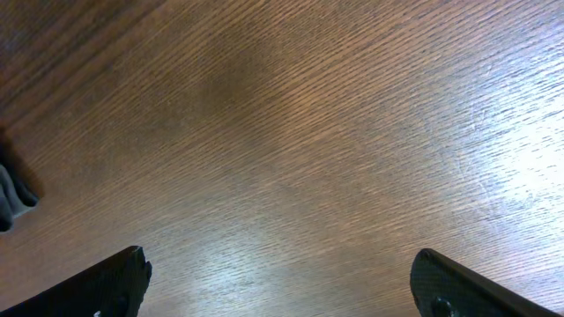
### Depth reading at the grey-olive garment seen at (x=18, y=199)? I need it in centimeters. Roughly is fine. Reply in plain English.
It's 24 centimetres away.

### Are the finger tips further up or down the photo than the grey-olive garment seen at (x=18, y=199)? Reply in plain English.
In the photo, the finger tips appear further down.

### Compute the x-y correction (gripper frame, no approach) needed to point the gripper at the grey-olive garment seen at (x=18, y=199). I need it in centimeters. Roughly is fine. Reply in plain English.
Go 22 centimetres to the left and 6 centimetres down.

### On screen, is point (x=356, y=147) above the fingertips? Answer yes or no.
Yes.

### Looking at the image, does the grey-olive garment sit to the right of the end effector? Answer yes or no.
No

